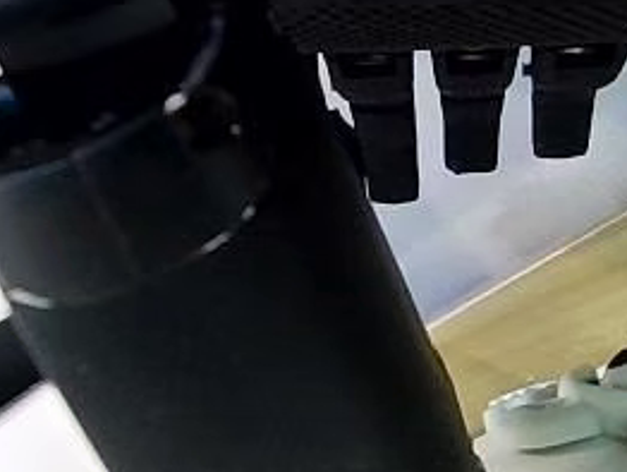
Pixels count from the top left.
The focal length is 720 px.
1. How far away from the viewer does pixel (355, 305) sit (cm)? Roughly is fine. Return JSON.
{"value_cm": 7}
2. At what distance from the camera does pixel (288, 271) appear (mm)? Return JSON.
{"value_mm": 64}
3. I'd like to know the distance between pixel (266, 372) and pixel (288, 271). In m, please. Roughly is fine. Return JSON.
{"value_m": 0.01}
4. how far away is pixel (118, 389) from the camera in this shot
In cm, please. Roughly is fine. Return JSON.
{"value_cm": 7}
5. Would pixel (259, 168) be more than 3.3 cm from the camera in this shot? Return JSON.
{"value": true}
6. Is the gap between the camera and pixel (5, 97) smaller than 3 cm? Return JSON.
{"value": false}
